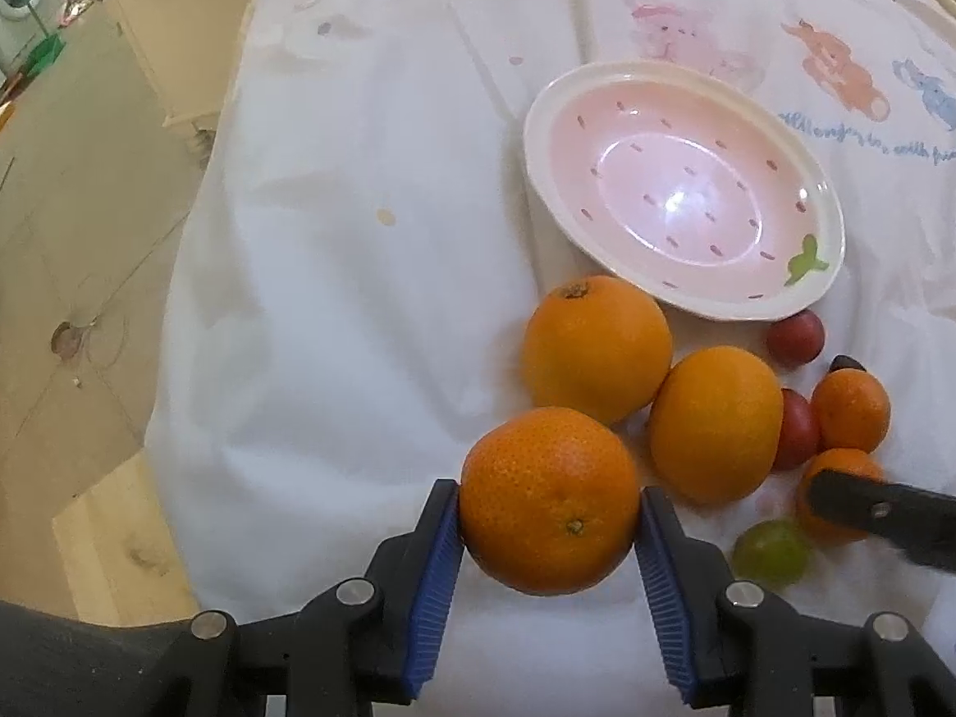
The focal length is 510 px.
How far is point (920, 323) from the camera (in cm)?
26.8
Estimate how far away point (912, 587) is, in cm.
18.9
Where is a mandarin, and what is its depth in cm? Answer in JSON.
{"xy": [550, 500], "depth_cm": 10.3}
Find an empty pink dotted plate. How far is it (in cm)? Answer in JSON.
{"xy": [825, 271], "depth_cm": 25.2}
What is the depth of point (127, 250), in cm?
75.0
